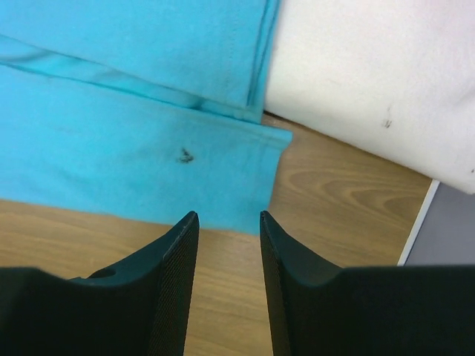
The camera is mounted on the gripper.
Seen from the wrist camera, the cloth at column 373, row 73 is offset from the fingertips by eight centimetres to the right.
